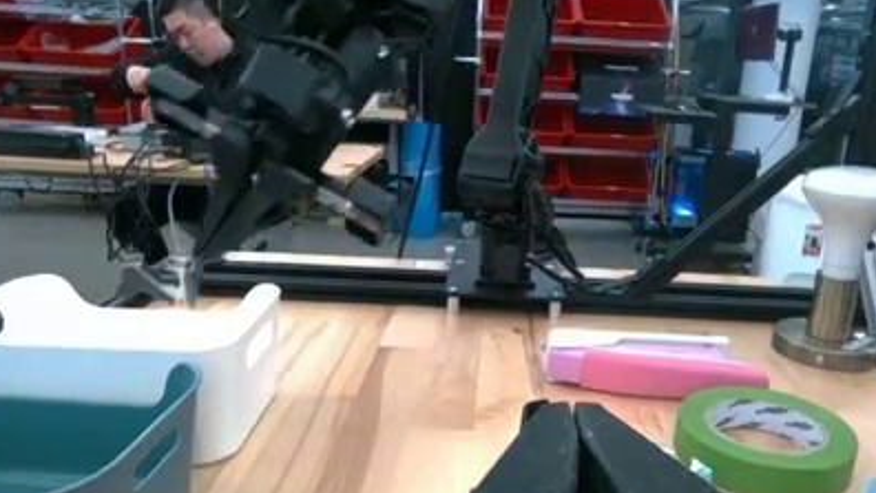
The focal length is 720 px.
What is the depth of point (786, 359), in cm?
67.0
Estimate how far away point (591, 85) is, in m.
4.316
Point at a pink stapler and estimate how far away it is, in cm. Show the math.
Position in the image: (629, 363)
Edges: (544, 359), (761, 371)
Apparent size = sqrt((761 - 544)**2 + (371 - 359)**2) = 217 px
Actual size ~ 17.4 cm
Depth = focal length * actual size / apparent size = 720 * 17.4 / 217 = 57.7 cm
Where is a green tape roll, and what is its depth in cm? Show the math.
Position in the image: (801, 476)
Edges: (678, 425), (853, 464)
Apparent size = sqrt((853 - 678)**2 + (464 - 425)**2) = 179 px
Actual size ~ 11.0 cm
Depth = focal length * actual size / apparent size = 720 * 11.0 / 179 = 44.2 cm
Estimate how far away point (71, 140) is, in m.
1.980
